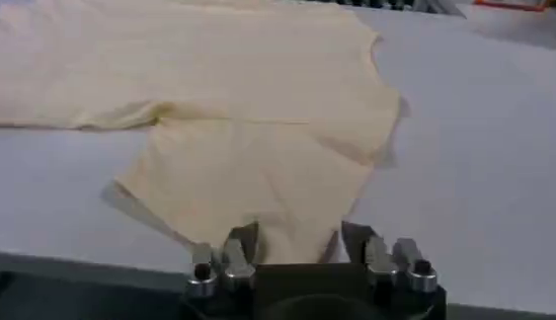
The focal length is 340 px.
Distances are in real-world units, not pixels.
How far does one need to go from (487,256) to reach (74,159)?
332 mm

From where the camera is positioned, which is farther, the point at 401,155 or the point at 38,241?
the point at 401,155

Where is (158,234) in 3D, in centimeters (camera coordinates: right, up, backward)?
(-8.4, -5.3, -24.0)

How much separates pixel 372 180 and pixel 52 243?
242 mm

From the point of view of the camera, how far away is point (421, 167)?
29.6 cm

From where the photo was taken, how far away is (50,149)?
0.963 ft

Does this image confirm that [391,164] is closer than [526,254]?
No

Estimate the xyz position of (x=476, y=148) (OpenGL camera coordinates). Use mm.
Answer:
(193, 11, -316)

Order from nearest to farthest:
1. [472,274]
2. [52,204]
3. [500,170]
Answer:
[472,274] → [52,204] → [500,170]

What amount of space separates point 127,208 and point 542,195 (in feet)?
1.111

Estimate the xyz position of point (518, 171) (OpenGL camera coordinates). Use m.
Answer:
(0.219, -0.011, -0.293)

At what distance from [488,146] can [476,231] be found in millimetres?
115

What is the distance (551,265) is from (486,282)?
5.5cm

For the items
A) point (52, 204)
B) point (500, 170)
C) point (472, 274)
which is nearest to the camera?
point (472, 274)

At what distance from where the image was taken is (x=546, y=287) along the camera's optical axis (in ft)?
0.708

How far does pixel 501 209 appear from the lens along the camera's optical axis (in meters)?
0.261

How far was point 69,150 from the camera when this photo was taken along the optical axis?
0.963 feet

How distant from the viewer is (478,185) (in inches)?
10.99

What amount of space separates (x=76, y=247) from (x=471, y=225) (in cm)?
28.6

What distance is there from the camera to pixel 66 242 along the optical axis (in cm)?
23.2

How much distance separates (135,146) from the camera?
0.303 meters

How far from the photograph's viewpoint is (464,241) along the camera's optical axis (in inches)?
9.43

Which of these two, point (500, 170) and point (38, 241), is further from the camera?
point (500, 170)
